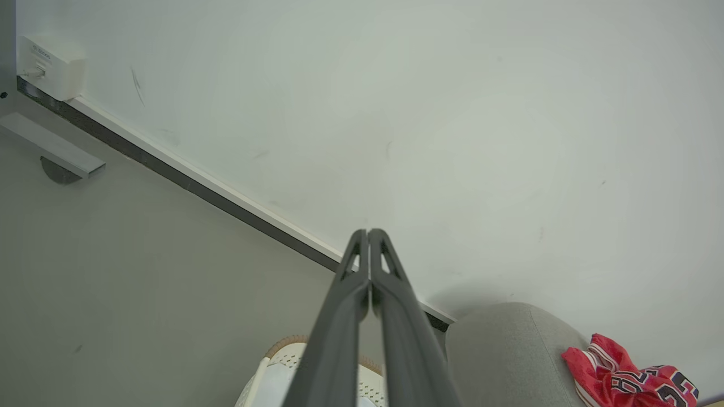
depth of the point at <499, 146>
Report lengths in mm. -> Approximately 548 millimeters.
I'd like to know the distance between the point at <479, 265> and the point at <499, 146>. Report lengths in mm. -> Somewhere around 332 millimeters.
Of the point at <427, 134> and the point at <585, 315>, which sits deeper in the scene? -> The point at <585, 315> is the more distant one.
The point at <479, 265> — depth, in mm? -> The camera is 734 millimeters from the point at <479, 265>.
